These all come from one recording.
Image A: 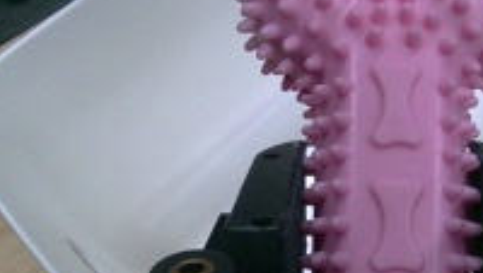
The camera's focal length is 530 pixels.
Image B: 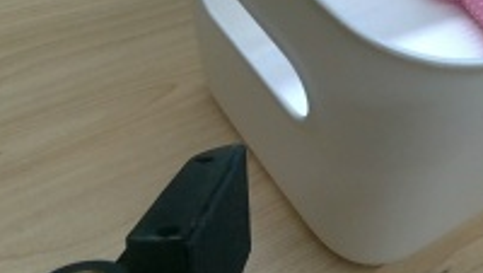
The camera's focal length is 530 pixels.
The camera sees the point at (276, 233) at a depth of 26.2cm.
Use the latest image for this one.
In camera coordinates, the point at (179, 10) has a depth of 36.5cm.
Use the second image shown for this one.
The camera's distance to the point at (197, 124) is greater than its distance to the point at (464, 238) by 5.0cm.
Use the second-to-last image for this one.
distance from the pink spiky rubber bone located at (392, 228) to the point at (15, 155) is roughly 18.1cm
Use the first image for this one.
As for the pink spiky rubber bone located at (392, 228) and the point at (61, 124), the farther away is the point at (61, 124).
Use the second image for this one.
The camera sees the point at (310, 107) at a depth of 18.0cm.
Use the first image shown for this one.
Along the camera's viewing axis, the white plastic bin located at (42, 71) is 21.8cm out.
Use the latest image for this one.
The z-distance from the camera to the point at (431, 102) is 14.0cm.
